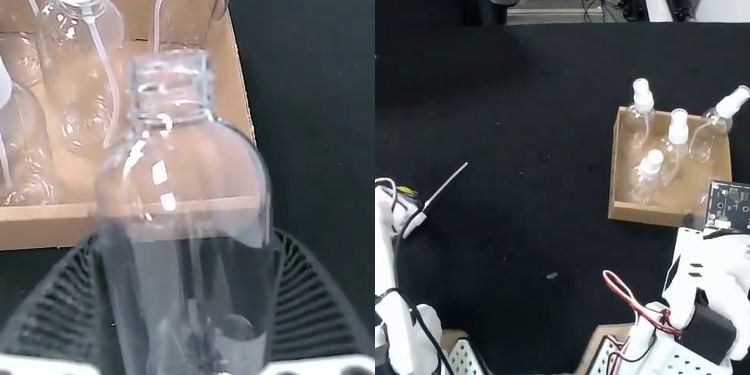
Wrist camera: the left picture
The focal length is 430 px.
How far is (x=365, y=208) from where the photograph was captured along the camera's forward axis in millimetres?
284

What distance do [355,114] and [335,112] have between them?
0.016m

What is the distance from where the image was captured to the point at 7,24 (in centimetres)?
27.8

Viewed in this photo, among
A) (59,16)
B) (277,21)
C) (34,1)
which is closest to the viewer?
(59,16)

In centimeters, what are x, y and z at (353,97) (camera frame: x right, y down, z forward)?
(12.6, -6.8, 32.0)

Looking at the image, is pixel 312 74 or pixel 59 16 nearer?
pixel 59 16

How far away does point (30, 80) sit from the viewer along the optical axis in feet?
0.919

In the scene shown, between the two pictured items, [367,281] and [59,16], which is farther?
[367,281]

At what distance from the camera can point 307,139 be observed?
0.299 meters

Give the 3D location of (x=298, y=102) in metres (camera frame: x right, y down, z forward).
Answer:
(0.081, -0.062, 0.310)

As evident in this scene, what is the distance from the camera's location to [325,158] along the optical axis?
0.294 m

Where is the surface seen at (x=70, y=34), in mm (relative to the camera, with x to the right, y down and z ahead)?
(-50, -66, 186)

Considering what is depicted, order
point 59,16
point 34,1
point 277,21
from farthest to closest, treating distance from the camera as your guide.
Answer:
point 277,21
point 34,1
point 59,16

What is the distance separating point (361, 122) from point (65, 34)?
220 millimetres

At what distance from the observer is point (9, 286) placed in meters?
0.231

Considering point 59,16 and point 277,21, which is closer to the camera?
point 59,16

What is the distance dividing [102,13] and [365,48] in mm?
245

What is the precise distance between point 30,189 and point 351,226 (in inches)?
7.65

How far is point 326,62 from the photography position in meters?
0.330

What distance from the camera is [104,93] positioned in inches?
8.71

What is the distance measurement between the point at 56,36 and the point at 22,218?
8.1 cm

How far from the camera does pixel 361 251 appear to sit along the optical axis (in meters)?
0.272

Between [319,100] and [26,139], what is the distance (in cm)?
21.6
